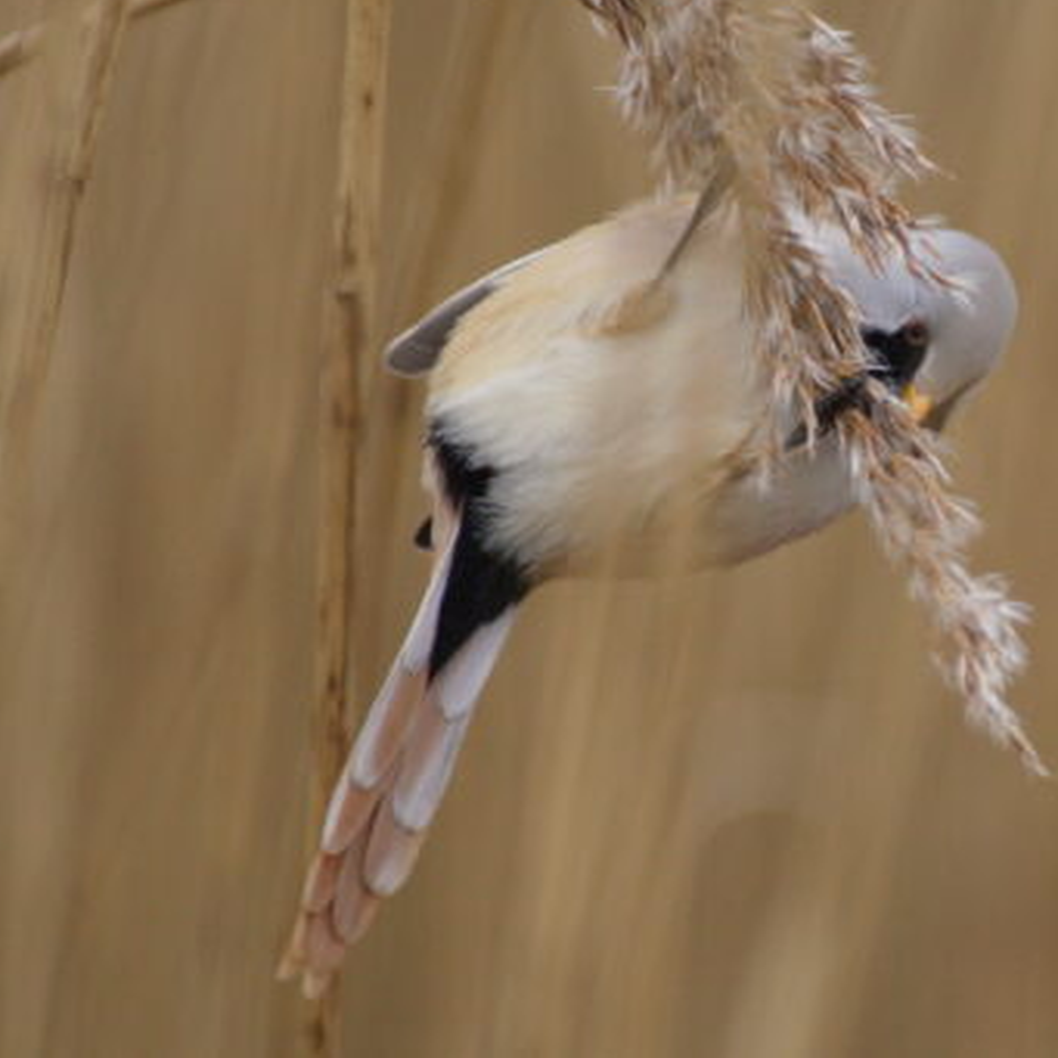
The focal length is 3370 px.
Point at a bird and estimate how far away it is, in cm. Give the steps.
Location: (609, 473)
Edge pixels: (286, 975), (919, 224)
Apparent span = √((919 - 286)² + (975 - 224)²) = 982 px
True span ≈ 14.3 cm
Distance from the camera = focal length · true span / apparent span = 3370 · 14.3 / 982 = 49.1 cm
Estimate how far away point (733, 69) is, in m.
0.481
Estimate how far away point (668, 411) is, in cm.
49.3
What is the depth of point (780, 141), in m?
0.481
